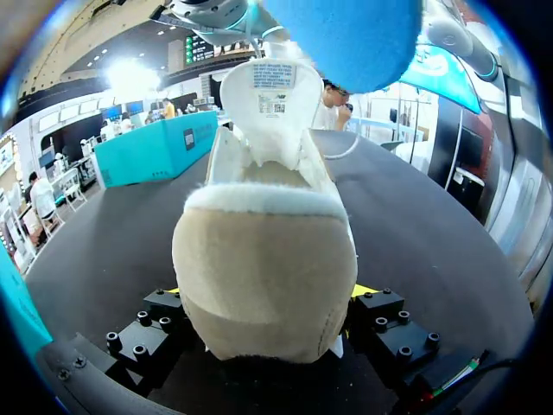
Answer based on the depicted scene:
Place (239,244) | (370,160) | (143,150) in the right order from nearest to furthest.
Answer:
(239,244), (143,150), (370,160)

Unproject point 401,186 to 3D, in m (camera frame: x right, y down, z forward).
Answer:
(0.262, -0.053, 0.309)

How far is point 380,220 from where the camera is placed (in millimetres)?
220

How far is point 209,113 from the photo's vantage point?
0.539 meters

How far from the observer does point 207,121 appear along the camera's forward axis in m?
0.532

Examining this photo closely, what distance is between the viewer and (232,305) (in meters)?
0.049

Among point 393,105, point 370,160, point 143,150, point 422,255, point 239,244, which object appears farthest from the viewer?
point 393,105

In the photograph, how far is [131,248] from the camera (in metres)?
0.183

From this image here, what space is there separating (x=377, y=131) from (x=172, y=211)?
4156 mm

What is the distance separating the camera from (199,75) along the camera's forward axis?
4.686 m

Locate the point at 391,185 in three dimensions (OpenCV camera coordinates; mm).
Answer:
(236, -53, 311)

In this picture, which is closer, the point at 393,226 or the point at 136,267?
the point at 136,267

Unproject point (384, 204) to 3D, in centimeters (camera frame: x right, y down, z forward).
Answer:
(17.2, -1.2, 25.1)

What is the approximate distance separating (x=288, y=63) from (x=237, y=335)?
0.516 ft

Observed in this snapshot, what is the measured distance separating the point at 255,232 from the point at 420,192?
0.390m

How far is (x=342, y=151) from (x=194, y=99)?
5.837m

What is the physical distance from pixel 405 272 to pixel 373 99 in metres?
4.808

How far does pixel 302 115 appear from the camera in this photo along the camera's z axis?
13.6 cm

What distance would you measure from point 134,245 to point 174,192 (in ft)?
0.489

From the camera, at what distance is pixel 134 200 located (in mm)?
298

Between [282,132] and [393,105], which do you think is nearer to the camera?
[282,132]

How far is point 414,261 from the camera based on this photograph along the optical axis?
15.3cm

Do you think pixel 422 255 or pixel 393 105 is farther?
pixel 393 105
